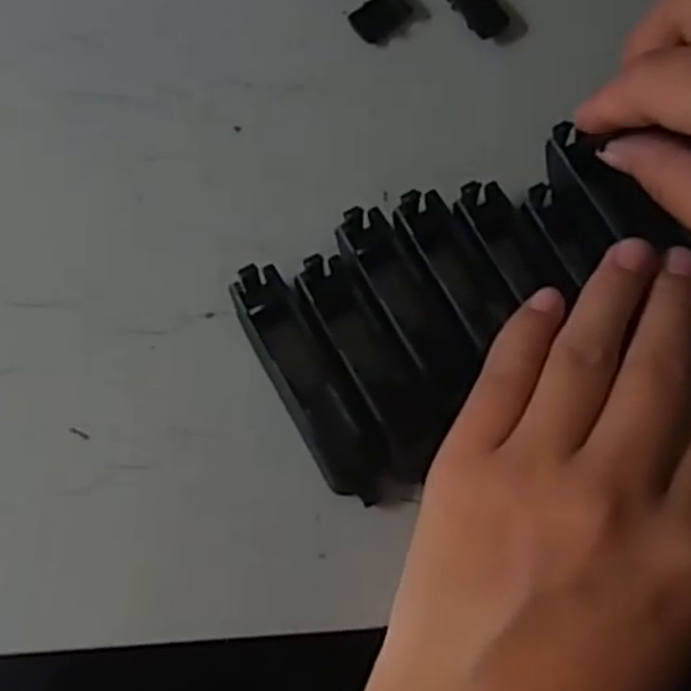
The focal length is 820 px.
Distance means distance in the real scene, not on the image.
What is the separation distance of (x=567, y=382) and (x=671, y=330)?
3.3 cm

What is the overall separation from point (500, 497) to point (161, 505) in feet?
0.335

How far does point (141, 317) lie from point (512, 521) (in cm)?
12.1

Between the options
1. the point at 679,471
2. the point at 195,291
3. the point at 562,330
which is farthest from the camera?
the point at 195,291

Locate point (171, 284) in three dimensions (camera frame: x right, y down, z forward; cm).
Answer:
(-5.4, -1.9, 25.1)

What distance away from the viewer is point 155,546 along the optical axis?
248 mm

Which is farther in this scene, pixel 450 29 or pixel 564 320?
pixel 450 29

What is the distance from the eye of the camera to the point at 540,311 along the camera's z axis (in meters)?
0.234

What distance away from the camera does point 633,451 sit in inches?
8.13

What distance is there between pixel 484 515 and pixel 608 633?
0.038 metres

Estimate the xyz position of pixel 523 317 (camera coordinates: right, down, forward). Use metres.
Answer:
(0.049, -0.008, 0.234)

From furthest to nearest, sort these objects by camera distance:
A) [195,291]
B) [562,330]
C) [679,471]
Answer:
[195,291] → [562,330] → [679,471]

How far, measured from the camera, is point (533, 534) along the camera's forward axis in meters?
0.206

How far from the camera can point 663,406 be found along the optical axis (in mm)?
212

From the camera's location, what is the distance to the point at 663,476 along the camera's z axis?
0.674 feet

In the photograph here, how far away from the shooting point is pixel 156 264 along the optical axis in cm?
25.0

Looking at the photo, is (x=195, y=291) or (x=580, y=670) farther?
(x=195, y=291)

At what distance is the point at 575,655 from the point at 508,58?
182mm

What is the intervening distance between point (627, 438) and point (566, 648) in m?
0.052

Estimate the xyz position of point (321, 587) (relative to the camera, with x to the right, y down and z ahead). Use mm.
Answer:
(-7, 69, 247)

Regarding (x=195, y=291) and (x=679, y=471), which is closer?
(x=679, y=471)

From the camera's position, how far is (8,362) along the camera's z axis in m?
0.241

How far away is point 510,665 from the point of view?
0.714ft
